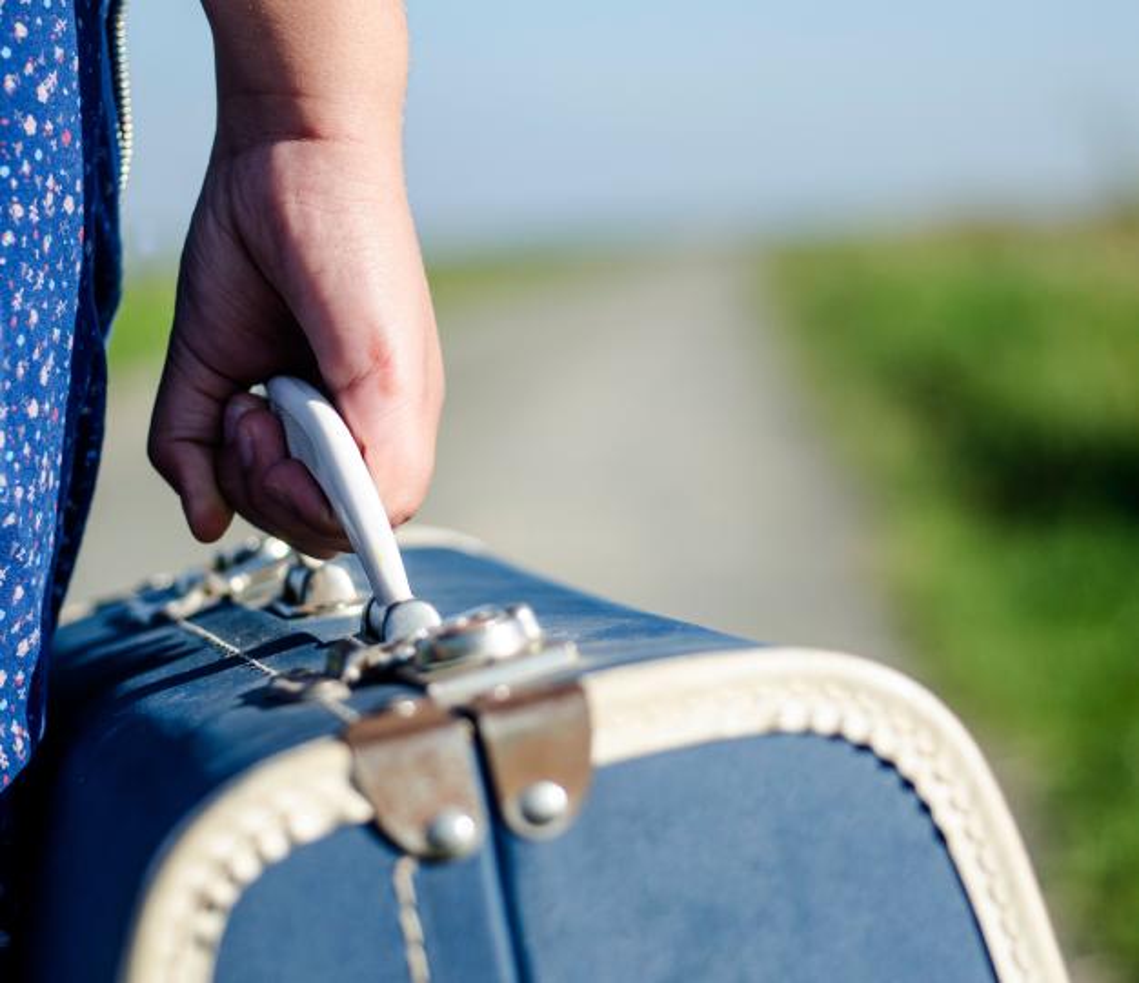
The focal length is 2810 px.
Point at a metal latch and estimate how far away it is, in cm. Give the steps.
Location: (501, 718)
Endpoints: (355, 765), (584, 696)
Size in pixels = √((584 - 355)² + (765 - 696)²) = 239 px
Real size ≈ 3.9 cm
Depth = focal length × real size / size in pixels = 2810 × 3.9 / 239 = 45.9 cm
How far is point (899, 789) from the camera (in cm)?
49.3
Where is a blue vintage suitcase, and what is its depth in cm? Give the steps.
Location: (501, 796)
Endpoints: (50, 760), (1018, 840)
Size in pixels = √((1018 - 50)² + (840 - 760)²) = 971 px
Real size ≈ 16.5 cm
Depth = focal length × real size / size in pixels = 2810 × 16.5 / 971 = 47.7 cm
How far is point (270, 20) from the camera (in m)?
0.569
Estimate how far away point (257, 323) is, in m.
0.600
